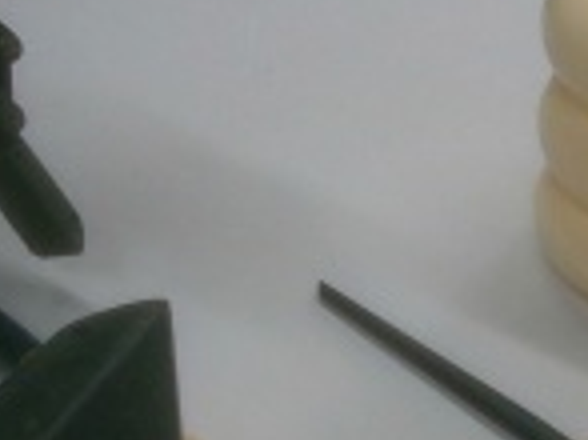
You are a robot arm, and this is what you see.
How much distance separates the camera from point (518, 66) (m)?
That's 0.416 m.
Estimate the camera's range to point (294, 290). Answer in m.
It's roughly 0.298 m from the lens.
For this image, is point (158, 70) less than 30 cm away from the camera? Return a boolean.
false
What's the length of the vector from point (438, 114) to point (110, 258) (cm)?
Roughly 15.5 cm.
